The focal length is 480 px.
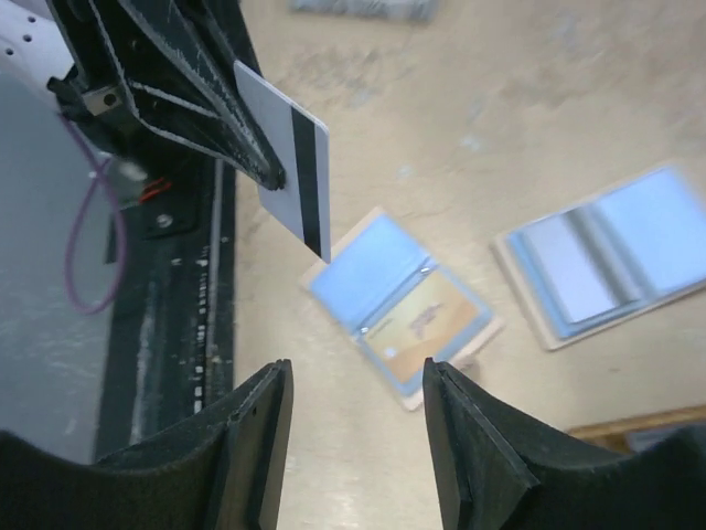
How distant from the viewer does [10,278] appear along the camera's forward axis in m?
0.578

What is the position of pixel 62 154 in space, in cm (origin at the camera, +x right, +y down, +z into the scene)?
(-38.0, -14.5, 63.2)

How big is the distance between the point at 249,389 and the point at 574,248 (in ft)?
1.087

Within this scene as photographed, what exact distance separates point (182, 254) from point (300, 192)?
340 mm

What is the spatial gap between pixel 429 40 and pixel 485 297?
0.295 m

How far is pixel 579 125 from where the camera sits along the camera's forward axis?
1.380ft

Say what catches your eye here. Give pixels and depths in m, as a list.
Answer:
- orange-tan card [402,306]: 0.411 m
- holder [371,268]: 0.430 m

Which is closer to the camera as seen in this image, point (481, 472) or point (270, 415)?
point (481, 472)

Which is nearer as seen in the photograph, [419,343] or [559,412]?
[559,412]

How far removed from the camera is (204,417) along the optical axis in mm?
92

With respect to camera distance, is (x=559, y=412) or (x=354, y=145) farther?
(x=354, y=145)

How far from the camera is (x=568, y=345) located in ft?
1.178

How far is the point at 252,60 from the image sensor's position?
0.662 ft

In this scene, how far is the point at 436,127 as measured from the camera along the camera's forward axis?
1.541 ft

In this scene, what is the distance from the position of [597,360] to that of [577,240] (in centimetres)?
9.4

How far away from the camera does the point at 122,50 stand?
0.684ft

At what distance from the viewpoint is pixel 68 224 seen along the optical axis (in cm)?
57.8

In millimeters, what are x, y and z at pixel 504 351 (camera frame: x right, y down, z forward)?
(119, 68, 373)
